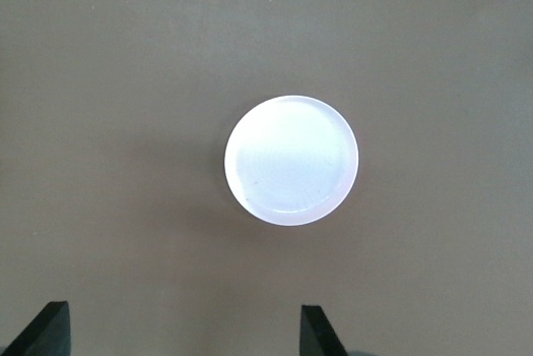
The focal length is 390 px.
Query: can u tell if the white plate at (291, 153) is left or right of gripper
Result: right
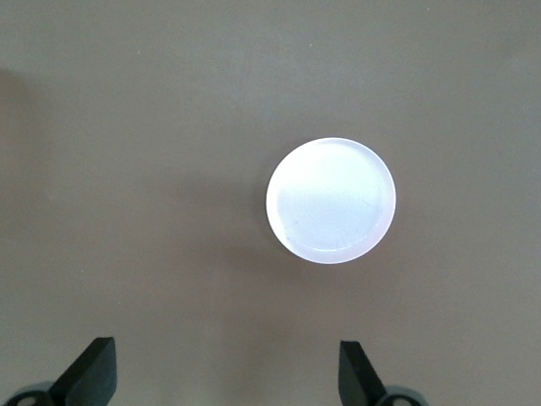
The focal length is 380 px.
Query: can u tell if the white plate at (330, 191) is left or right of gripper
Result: right
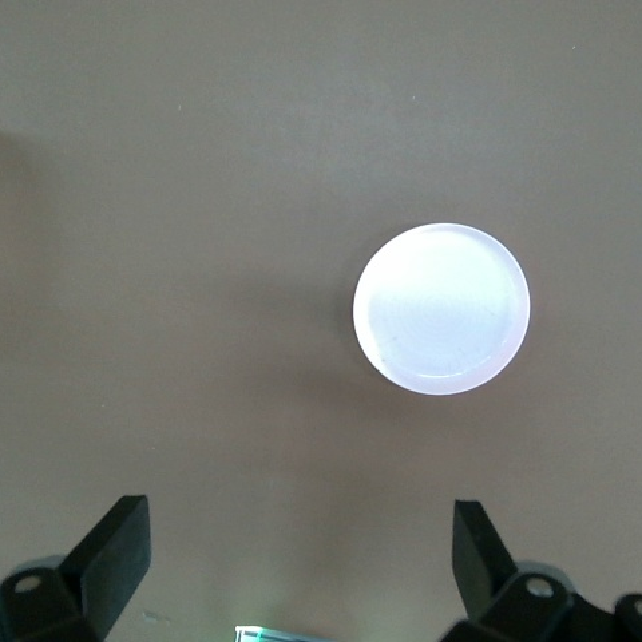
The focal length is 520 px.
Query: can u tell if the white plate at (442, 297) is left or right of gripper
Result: right
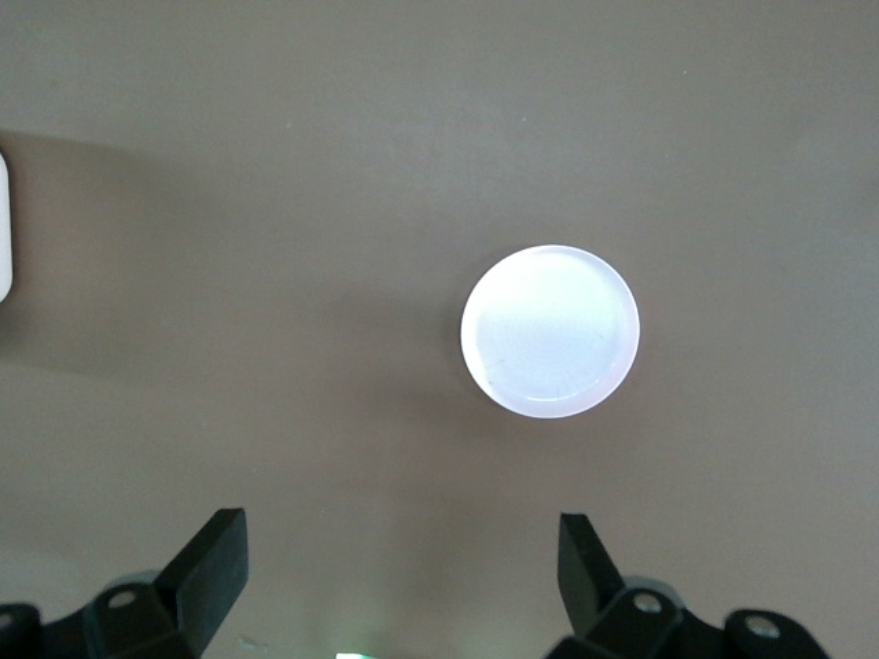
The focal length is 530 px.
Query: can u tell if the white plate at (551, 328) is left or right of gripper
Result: right
